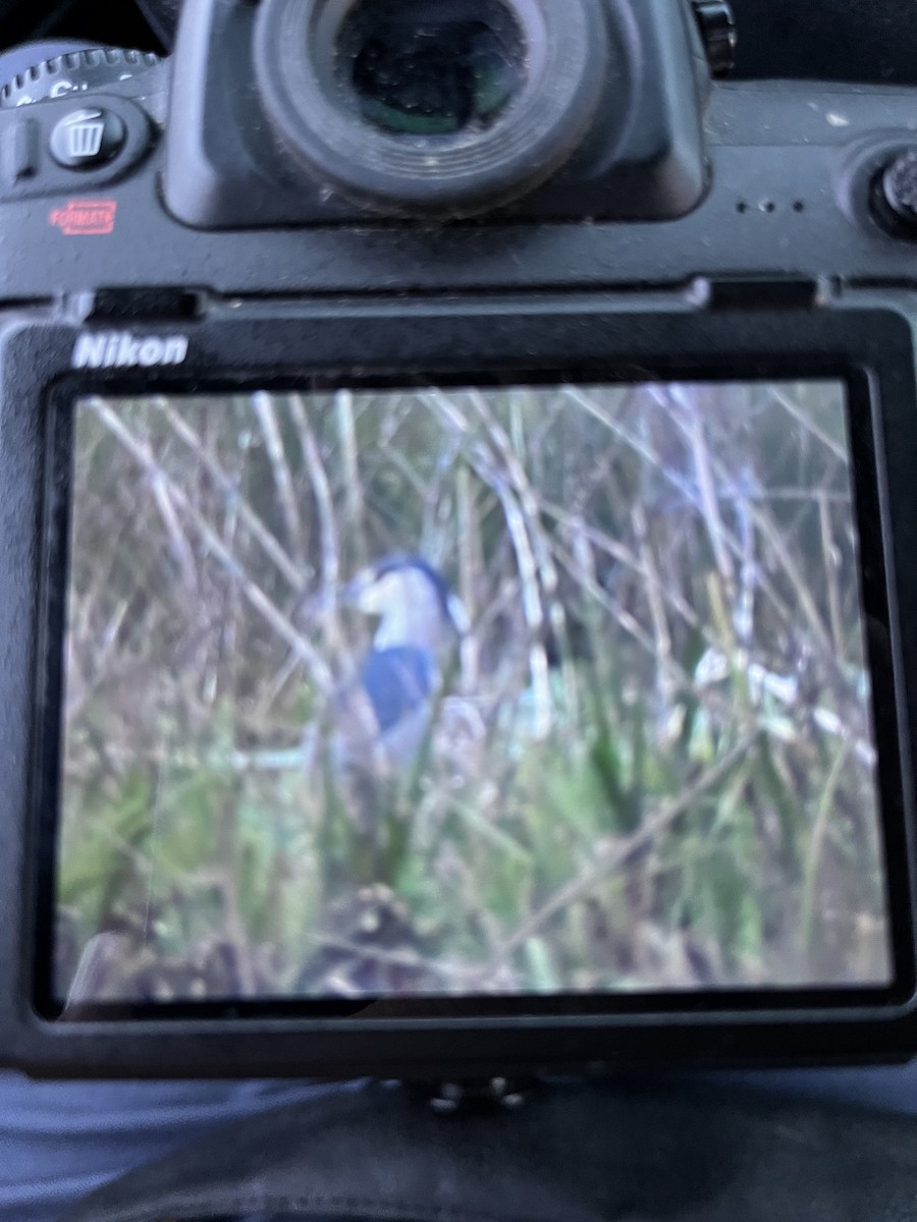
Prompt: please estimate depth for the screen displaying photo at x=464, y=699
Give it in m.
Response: Close to 0.137 m.

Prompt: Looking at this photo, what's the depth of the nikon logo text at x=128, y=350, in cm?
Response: Roughly 14.2 cm.

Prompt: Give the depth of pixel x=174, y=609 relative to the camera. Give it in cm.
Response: About 13.9 cm from the camera.

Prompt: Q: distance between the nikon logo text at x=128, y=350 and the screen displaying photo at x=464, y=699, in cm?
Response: 4.0 cm

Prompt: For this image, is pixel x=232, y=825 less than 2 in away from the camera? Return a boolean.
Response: false

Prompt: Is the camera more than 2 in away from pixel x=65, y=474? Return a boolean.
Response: true

